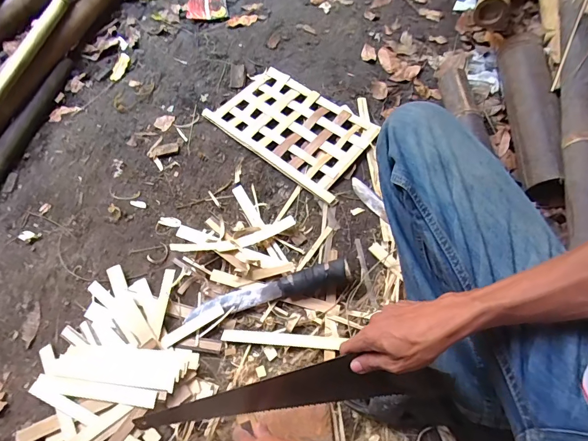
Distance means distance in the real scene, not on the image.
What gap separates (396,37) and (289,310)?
807 millimetres

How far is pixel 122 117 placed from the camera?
0.925 metres

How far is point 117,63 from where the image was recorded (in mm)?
1009

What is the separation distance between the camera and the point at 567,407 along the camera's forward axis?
0.350 m

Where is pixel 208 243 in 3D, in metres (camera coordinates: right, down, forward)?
(-0.161, 0.044, 0.699)

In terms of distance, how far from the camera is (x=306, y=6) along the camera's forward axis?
1.107m

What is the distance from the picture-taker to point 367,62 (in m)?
1.004

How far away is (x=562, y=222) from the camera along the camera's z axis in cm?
70.4

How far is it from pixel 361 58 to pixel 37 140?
0.848m

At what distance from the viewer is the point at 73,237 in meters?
0.778

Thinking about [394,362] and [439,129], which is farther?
[439,129]

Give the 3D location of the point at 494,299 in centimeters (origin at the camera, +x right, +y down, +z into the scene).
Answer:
(19.8, 7.8, 36.6)

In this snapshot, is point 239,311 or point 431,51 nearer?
point 239,311

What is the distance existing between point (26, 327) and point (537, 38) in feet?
4.126

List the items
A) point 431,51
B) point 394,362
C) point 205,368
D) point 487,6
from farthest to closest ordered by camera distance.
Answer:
point 431,51 > point 487,6 > point 205,368 > point 394,362

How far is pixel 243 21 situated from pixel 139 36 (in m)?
0.299

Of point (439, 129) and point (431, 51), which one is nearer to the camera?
point (439, 129)

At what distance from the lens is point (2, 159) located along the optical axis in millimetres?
838

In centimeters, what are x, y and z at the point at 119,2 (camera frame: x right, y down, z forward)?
(-52.0, -64.9, 110.3)

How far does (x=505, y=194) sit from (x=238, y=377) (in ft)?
1.605

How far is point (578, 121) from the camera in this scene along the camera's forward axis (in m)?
0.697

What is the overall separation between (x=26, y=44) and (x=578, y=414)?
123.1 cm

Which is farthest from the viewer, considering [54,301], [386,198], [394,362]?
[54,301]
